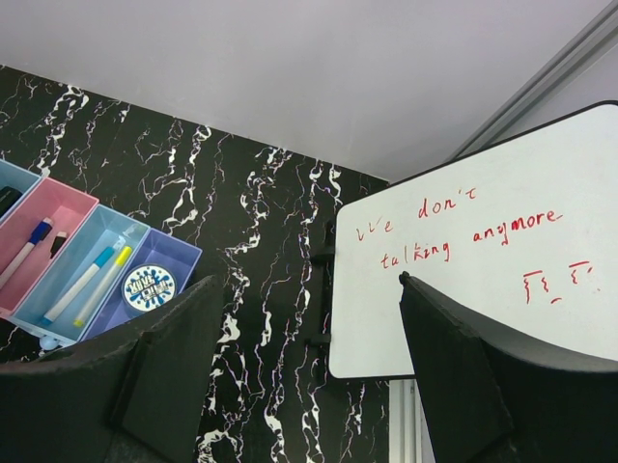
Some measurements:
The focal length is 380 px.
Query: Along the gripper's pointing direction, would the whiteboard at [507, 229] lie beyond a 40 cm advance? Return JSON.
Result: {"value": false}
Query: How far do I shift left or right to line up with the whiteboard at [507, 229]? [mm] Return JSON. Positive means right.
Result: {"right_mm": 237}
